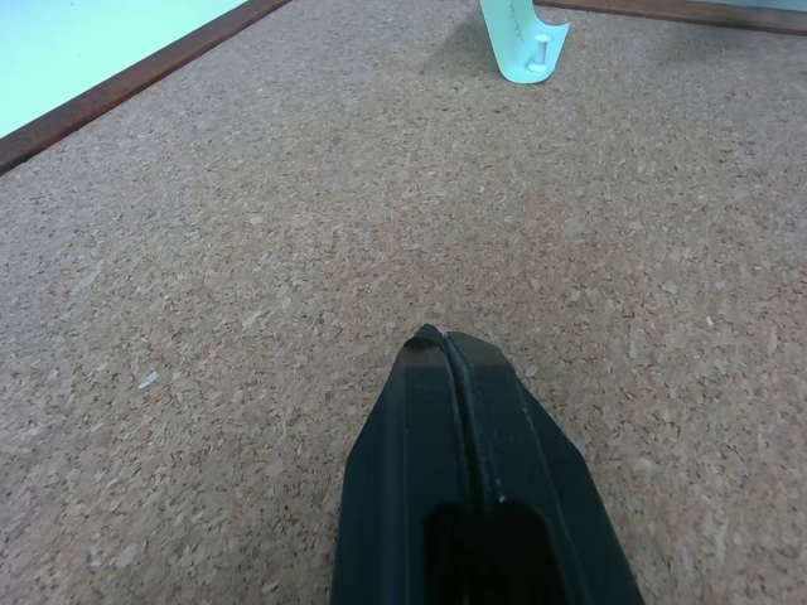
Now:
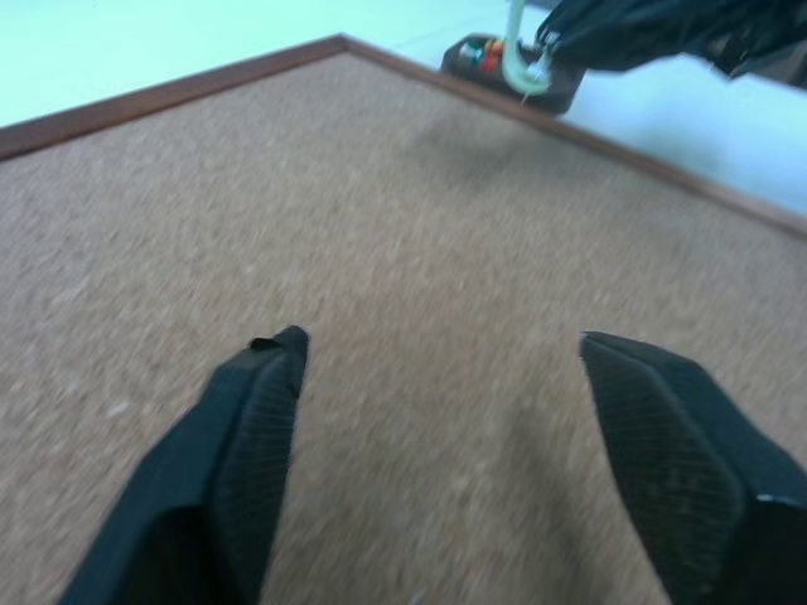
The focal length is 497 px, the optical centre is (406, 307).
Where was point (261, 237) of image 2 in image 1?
[264, 186]
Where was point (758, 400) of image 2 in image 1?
out of view
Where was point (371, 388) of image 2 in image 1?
[400, 313]
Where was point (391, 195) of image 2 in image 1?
[393, 114]
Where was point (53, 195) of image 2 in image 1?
[58, 192]
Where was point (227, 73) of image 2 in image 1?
[206, 33]
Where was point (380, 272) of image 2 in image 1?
[392, 194]
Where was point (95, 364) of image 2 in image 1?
[120, 342]
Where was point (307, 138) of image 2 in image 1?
[296, 77]
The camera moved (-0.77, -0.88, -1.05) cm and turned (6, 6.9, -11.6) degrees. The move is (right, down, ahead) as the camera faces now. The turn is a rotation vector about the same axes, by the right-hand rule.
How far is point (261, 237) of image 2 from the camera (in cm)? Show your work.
Same point in image 1: (264, 186)
Lens distortion: small
Corrected for the turn = (264, 186) rotated by (-6, -6.9, 11.6) degrees = (224, 204)
Disparity in x = 224 - 261 = -37 px
Pixels from centre = 224 - 406 = -182 px
Depth = (focal length · move right - pixels from centre · move ahead) / disparity = (497 · (-0.77) - (-182) · (-1.05)) / (-37) = (-382.69 - 191.1) / (-37) = -573.79 / (-37) = 15.5 cm
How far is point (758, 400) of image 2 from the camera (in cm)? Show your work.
Same point in image 1: out of view, so can't triangulate
Depth by eye ≈ 14.3 cm
